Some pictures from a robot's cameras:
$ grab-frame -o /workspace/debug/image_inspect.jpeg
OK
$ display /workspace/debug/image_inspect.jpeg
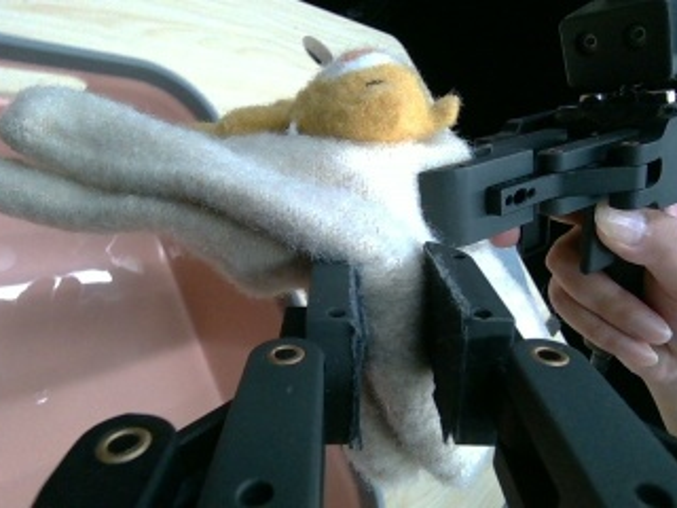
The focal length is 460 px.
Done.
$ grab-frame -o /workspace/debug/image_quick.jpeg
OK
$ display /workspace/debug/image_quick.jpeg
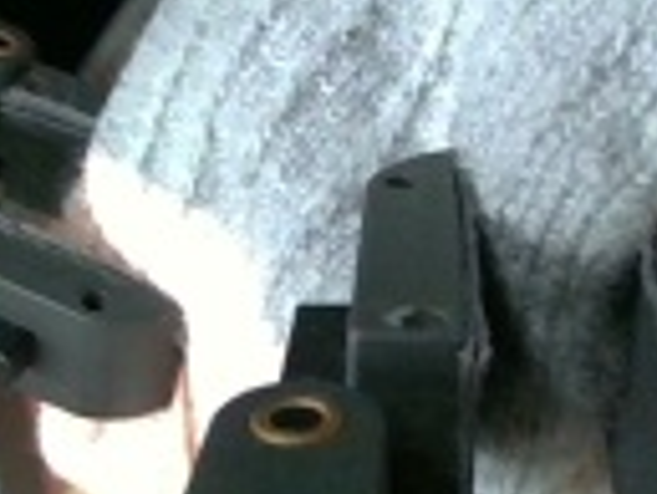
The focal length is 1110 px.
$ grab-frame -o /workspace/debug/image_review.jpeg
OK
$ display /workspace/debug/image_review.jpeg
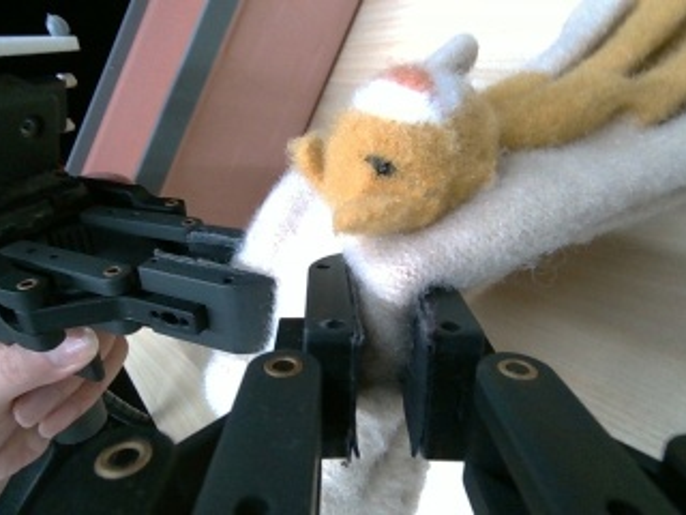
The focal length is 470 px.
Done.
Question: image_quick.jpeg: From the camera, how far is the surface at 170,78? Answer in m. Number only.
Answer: 0.149

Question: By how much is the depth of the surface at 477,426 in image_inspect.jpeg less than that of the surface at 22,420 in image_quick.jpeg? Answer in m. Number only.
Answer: 0.159

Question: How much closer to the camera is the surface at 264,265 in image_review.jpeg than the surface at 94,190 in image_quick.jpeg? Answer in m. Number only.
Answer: 0.030

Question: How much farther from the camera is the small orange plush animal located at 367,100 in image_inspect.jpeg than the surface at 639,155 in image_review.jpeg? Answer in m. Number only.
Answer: 0.038

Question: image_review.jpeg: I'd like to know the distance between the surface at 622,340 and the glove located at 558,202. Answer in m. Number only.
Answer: 0.072

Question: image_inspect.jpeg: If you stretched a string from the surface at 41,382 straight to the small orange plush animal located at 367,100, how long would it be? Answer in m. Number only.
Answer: 0.205

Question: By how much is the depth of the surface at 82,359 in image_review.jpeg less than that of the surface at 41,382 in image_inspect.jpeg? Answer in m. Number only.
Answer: 0.076

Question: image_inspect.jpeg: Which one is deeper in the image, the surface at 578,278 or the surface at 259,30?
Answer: surface at 259,30

